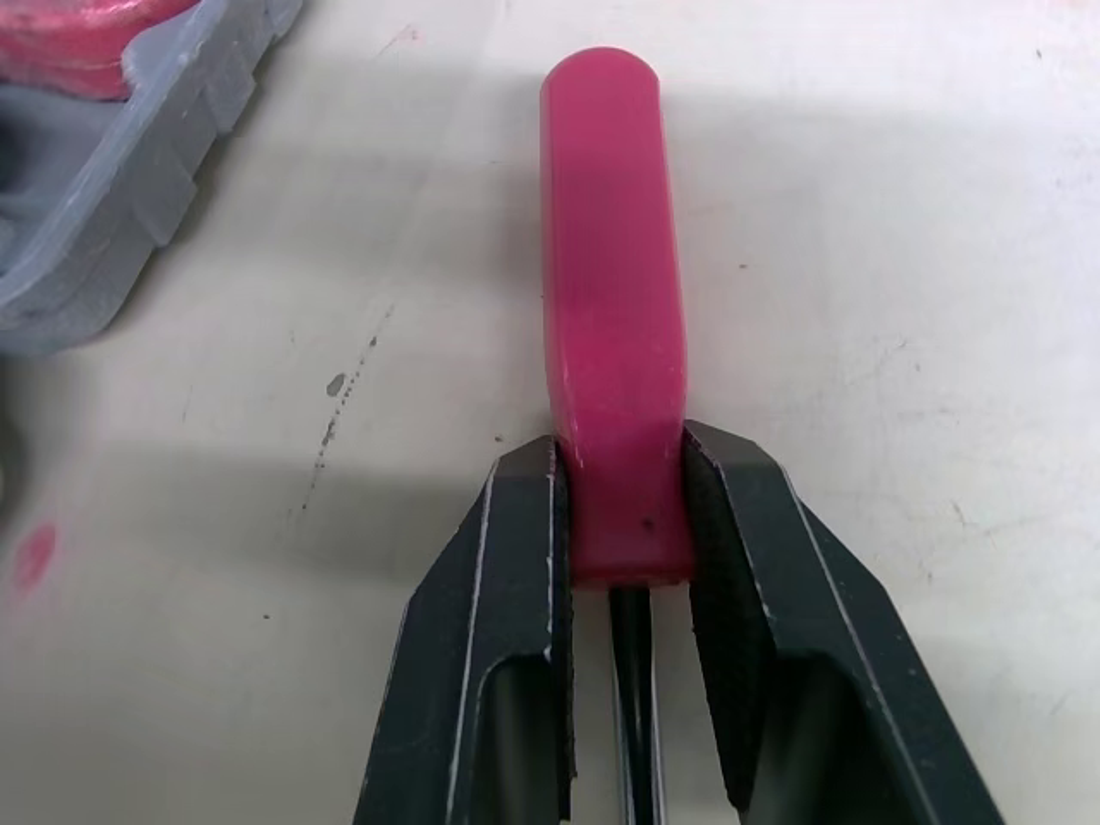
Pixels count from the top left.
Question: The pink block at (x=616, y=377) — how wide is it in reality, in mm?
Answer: 19 millimeters

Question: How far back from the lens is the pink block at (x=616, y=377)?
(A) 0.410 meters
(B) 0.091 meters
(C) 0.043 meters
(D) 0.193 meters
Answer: (B)

